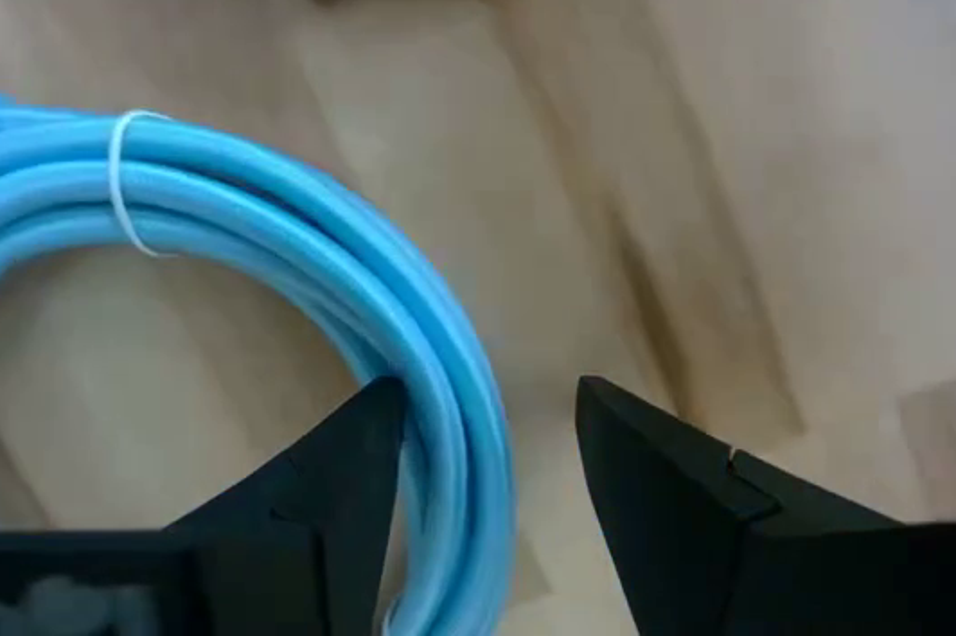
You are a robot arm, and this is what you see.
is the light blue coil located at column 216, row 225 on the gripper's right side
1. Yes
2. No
2. No
